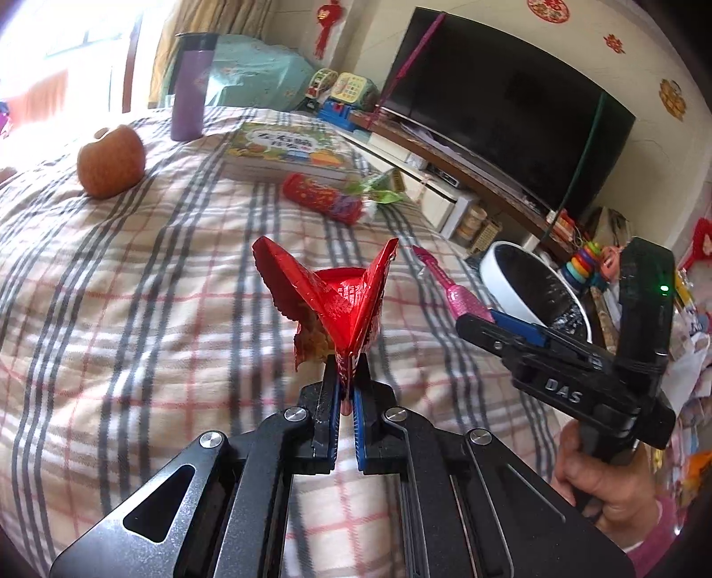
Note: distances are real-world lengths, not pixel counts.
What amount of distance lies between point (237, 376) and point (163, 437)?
58mm

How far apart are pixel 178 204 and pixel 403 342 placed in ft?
0.811

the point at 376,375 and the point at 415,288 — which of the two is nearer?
the point at 376,375

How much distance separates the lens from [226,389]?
0.446 feet

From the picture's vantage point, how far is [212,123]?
408 mm

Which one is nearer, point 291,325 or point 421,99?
point 291,325

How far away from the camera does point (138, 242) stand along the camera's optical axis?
7.14 inches

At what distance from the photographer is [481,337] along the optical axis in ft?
0.526

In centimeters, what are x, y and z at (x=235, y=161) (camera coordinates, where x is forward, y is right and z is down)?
(28.4, -12.9, -15.7)

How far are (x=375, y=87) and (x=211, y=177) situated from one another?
58.57 inches

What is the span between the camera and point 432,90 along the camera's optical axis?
1.082 metres

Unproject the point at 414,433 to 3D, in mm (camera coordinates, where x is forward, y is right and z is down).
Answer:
(68, 20, 40)

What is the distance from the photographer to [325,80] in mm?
1297

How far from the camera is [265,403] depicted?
139 millimetres

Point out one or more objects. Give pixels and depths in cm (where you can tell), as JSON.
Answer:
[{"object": "crumpled red foil wrapper", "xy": [338, 298]}, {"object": "pouch", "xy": [450, 285], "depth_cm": 20.5}, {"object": "checked bedspread", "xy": [134, 311], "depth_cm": 14.5}]

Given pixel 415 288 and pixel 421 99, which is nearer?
pixel 415 288

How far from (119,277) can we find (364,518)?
223 mm

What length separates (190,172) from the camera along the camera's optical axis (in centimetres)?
27.5
